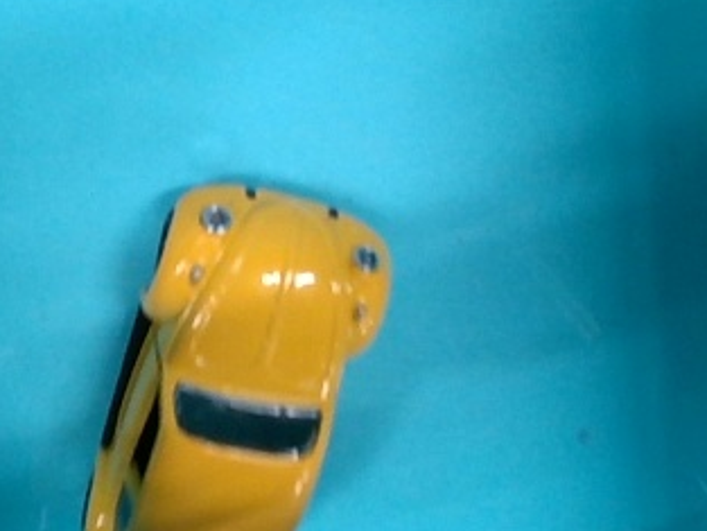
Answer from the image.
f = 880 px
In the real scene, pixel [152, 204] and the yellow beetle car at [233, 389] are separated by 1.7 inches, point to point.
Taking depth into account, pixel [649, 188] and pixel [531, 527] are 4.2 inches apart.
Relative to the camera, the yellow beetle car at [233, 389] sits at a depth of 6.9 inches.
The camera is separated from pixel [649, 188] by 8.2 inches.
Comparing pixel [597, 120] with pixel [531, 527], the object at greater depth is pixel [531, 527].
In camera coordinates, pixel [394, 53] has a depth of 7.1 inches.
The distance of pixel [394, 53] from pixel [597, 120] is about 2.0 inches.
